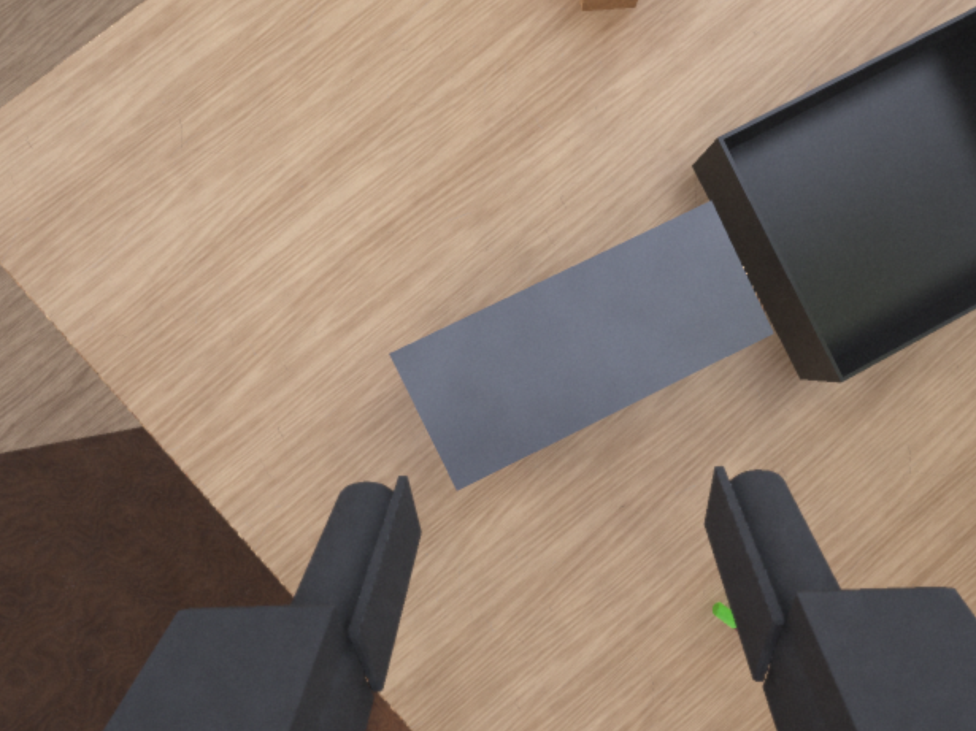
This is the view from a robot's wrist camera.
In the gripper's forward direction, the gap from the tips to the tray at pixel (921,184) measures 21.5 cm.
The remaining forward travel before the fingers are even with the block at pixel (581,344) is 10.3 cm.
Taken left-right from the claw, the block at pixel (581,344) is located 1.1 cm to the right.
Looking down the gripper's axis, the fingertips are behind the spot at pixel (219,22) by 24.1 cm.
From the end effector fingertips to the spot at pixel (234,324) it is 23.2 cm.
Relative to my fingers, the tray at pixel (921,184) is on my right.
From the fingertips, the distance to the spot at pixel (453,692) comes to 22.5 cm.
